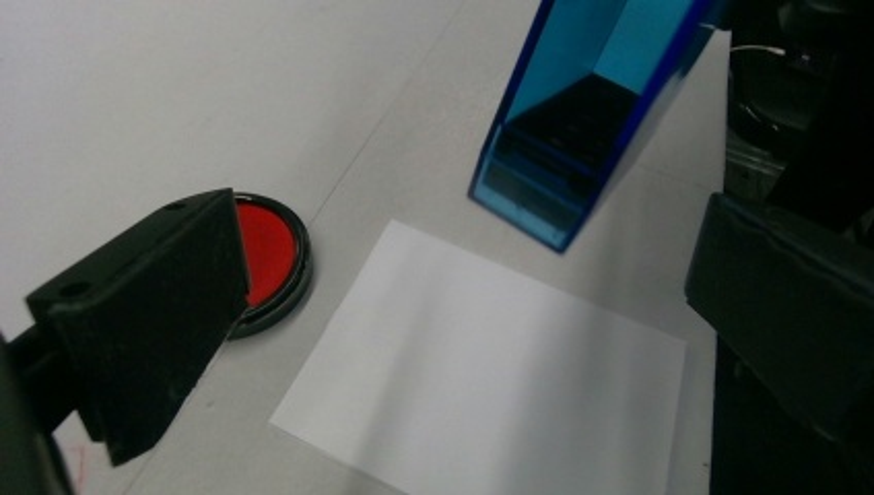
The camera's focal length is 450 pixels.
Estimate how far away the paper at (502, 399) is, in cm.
18.3
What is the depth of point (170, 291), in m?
0.064
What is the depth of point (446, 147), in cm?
25.5
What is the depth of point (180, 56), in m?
0.276
